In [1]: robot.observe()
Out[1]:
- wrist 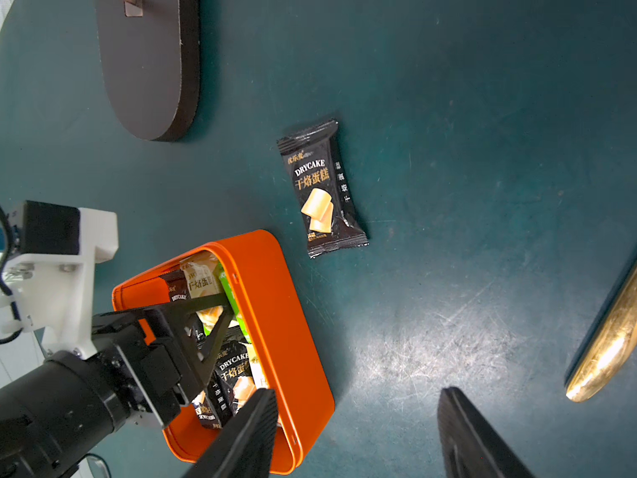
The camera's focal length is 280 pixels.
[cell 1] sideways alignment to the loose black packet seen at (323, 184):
Left: 0.022 m
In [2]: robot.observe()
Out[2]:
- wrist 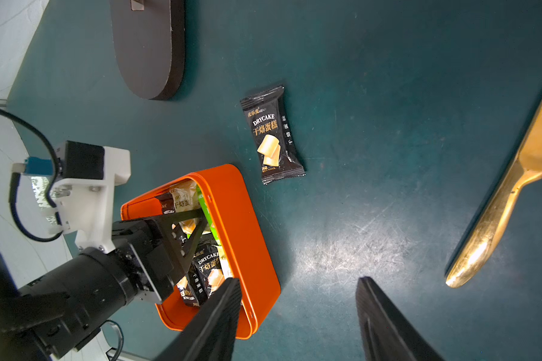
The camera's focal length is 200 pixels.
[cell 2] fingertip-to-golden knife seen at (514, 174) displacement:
Right: 0.155 m / up: 0.025 m / forward: 0.070 m
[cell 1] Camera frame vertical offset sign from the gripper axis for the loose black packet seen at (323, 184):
Up
